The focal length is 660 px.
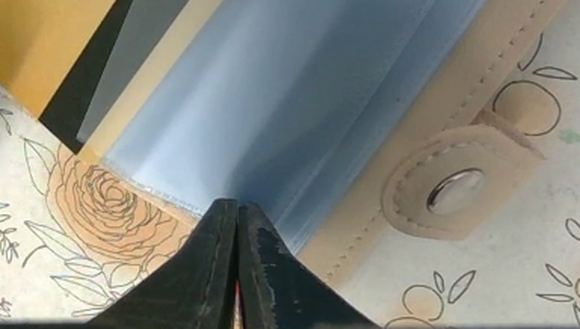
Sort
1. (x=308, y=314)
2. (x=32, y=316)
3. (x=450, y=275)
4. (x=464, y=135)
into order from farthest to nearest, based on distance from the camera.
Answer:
(x=32, y=316) > (x=450, y=275) > (x=464, y=135) > (x=308, y=314)

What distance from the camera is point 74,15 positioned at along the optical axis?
13.7cm

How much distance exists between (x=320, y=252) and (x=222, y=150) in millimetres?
34

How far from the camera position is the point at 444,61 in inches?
5.08

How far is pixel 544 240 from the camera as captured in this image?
0.469 ft

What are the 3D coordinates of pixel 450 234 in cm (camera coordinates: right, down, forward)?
(3.4, 1.5, 14.4)

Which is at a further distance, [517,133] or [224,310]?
[517,133]

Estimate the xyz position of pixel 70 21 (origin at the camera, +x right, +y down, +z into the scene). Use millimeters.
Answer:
(-48, -31, 138)

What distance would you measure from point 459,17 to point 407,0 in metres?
0.010

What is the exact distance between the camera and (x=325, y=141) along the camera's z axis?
14.0 cm

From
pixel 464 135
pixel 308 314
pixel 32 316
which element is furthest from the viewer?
pixel 32 316

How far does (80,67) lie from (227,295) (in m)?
0.073

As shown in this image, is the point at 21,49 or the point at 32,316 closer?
the point at 21,49

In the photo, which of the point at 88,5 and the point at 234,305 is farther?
the point at 88,5

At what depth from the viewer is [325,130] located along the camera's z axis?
0.138m

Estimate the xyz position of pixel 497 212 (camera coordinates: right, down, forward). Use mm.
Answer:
(44, 10, 143)

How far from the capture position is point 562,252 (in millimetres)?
143

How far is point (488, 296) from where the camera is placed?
0.495 feet

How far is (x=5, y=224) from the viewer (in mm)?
177

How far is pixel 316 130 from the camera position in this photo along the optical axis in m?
0.139

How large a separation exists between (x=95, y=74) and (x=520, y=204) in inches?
3.76
